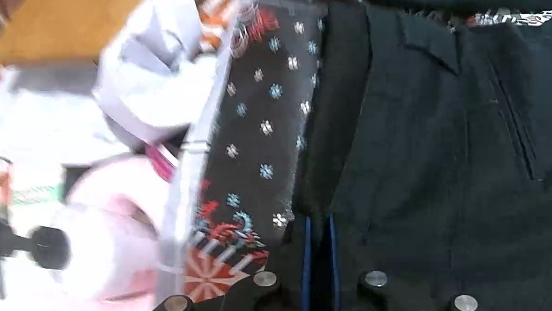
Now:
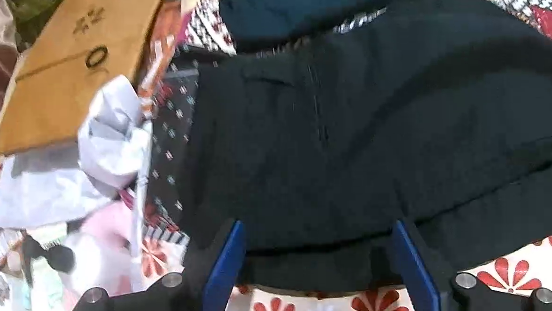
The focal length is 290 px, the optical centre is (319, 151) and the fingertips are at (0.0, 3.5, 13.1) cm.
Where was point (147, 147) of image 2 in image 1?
[211, 98]
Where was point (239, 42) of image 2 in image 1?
out of view
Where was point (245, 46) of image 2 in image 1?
out of view
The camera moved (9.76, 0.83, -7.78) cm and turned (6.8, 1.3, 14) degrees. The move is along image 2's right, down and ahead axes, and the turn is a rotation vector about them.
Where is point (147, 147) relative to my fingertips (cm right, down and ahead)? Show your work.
Match in image 1: (211, 98)
Lens distortion: too large to triangulate
Estimated depth ≈ 25.9 cm
Right of the camera ≈ -17.6 cm
Down from the camera ≈ -0.3 cm
Offset = (right, down, depth) - fingertips = (-17.6, -0.3, 25.9) - (0.0, 3.5, 13.1) = (-17.6, -3.8, 12.8) cm
Between the fingers? no
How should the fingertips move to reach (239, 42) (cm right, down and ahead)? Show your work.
Match in image 1: out of view, so can't triangulate
Estimated depth ≈ 31.2 cm
Right of the camera ≈ -9.3 cm
Down from the camera ≈ -12.7 cm
Offset = (right, down, depth) - fingertips = (-9.3, -12.7, 31.2) - (0.0, 3.5, 13.1) = (-9.3, -16.2, 18.1) cm
Between the fingers? no
